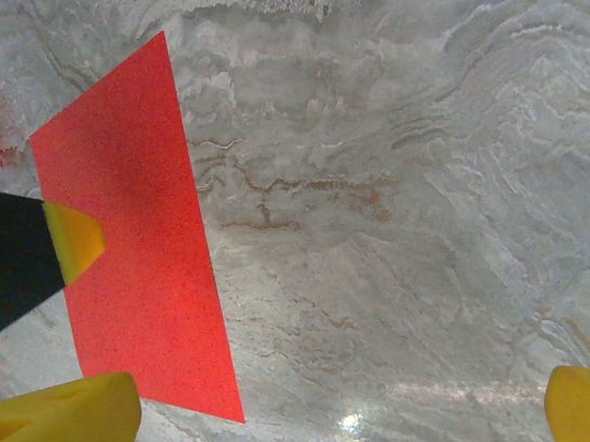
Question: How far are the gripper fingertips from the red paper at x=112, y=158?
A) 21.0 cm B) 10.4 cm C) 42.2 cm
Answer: A

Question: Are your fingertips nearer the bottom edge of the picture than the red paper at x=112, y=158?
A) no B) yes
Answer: B

